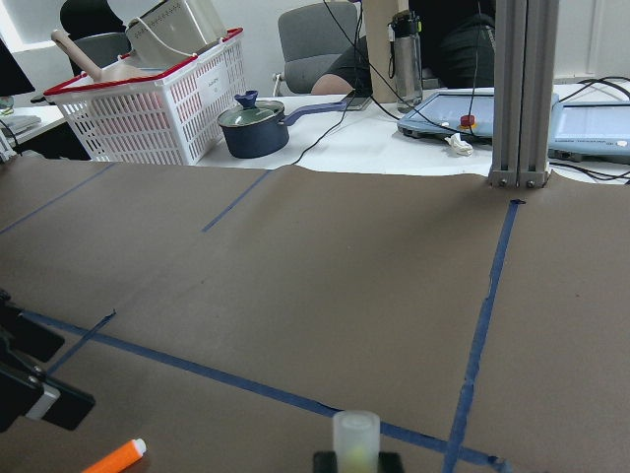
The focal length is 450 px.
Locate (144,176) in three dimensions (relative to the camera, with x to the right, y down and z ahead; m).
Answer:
(-0.336, -0.113, 0.890)

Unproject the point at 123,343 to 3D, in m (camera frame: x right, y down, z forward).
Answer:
(-0.209, 0.118, 0.493)

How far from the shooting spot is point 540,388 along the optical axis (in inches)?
13.89

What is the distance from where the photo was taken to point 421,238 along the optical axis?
54.5 centimetres

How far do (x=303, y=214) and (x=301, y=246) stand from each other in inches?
3.22

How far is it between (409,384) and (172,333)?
257mm

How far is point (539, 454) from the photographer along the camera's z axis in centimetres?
31.2

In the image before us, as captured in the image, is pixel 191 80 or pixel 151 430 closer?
pixel 151 430

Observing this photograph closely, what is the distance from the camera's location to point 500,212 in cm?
55.6

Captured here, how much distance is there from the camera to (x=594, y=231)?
0.49 m

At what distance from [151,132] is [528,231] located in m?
0.86

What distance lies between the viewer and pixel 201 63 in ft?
3.66

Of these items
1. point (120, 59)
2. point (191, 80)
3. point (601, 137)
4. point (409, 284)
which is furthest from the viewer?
point (120, 59)

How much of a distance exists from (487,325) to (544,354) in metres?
0.05

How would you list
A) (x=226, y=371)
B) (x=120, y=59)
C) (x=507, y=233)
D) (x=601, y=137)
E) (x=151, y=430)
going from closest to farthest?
(x=151, y=430), (x=226, y=371), (x=507, y=233), (x=601, y=137), (x=120, y=59)

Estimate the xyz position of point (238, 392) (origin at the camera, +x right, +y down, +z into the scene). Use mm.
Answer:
(-69, 141, 407)

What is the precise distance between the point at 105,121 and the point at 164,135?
147 mm

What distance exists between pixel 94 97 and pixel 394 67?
2.360ft

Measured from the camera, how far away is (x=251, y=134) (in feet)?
3.54

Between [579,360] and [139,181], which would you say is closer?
[579,360]

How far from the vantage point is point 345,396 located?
382 mm

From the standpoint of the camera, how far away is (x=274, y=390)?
40.1 cm

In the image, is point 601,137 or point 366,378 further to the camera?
point 601,137
